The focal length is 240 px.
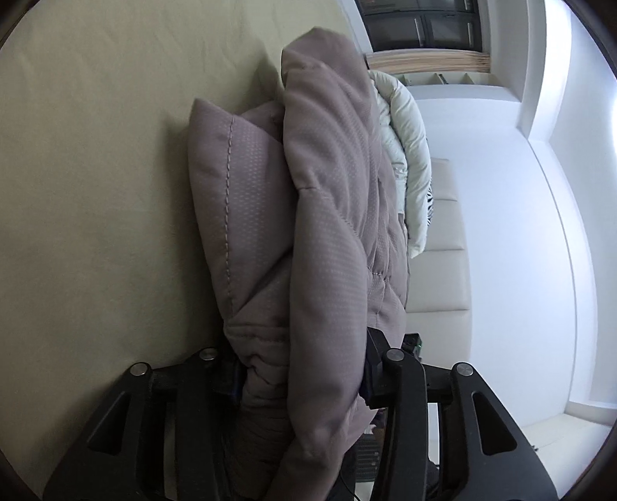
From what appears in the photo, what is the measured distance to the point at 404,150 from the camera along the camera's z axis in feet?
3.282

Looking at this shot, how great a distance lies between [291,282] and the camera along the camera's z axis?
86 mm

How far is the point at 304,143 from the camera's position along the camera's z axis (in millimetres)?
96

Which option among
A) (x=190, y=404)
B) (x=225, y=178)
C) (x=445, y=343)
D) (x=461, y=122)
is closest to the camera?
(x=190, y=404)

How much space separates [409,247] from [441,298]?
1008 millimetres

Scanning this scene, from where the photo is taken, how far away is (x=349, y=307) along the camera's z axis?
3.42 inches

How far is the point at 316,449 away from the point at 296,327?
54 mm

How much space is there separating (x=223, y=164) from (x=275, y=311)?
5.9cm

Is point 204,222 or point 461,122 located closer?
point 204,222

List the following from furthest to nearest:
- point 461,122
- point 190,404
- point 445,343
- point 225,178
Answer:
point 461,122
point 445,343
point 225,178
point 190,404

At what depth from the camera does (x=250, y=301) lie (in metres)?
0.087

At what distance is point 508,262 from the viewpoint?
5.800 ft

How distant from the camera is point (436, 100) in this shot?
225.2 cm

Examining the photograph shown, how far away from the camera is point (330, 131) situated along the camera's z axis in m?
0.103

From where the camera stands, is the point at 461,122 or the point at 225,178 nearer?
the point at 225,178

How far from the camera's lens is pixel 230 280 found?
87 millimetres

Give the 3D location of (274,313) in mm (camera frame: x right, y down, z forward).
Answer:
(-12, 23, 86)

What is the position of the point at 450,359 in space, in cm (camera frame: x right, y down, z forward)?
(117.5, 90.2, 158.2)

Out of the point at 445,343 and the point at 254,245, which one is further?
the point at 445,343

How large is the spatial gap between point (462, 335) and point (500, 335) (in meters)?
0.508

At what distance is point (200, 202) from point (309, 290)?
0.052m

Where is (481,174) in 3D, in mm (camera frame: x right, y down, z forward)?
(2050, -886, 2190)

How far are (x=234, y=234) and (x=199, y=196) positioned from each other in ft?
0.067
